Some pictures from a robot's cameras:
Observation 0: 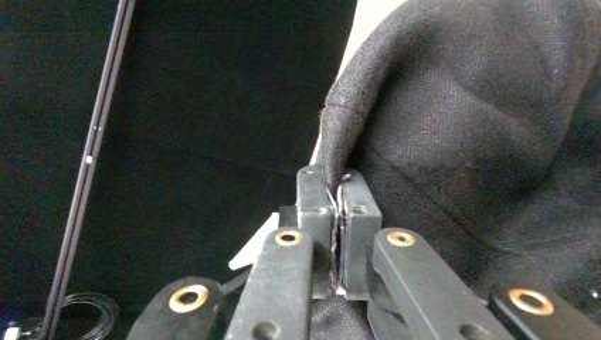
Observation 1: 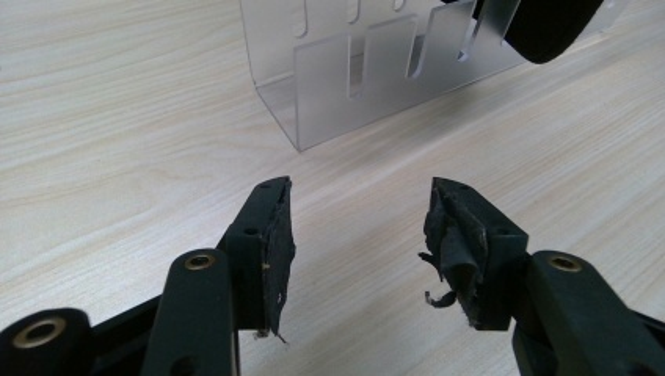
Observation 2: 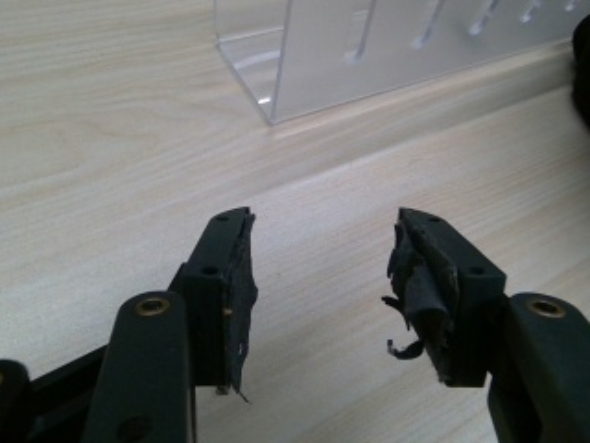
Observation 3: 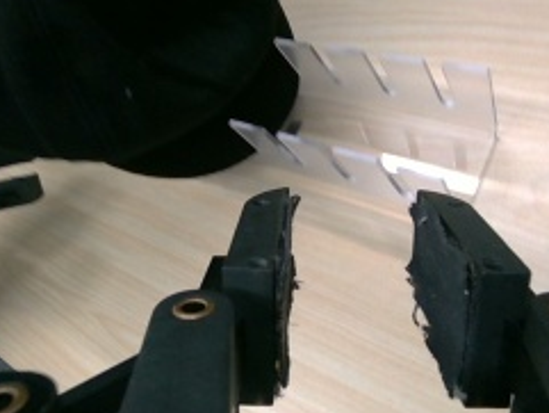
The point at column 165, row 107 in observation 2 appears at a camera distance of 18.4 centimeters.
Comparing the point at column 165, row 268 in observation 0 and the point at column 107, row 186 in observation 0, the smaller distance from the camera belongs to the point at column 107, row 186 in observation 0.
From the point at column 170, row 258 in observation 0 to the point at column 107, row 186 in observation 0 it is 40.4 centimeters.
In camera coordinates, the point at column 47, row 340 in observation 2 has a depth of 12.5 centimeters.
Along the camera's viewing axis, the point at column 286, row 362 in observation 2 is 13.3 centimeters out.
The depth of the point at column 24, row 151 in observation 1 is 18.8 centimeters.
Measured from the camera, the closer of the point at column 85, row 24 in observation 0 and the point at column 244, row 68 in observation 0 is the point at column 85, row 24 in observation 0.
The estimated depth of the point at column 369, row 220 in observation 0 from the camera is 8.1 centimeters.
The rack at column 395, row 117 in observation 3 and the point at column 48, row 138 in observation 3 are 21.8 centimeters apart.
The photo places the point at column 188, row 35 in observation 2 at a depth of 21.3 centimeters.
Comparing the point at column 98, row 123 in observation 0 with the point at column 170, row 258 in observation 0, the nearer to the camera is the point at column 98, row 123 in observation 0.
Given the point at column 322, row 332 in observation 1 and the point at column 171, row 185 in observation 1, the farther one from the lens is the point at column 171, row 185 in observation 1.
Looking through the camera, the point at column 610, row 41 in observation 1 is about 28.6 centimeters away.
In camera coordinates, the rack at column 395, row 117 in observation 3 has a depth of 34.2 centimeters.
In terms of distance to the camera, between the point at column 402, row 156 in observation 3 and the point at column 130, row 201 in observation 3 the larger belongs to the point at column 130, row 201 in observation 3.
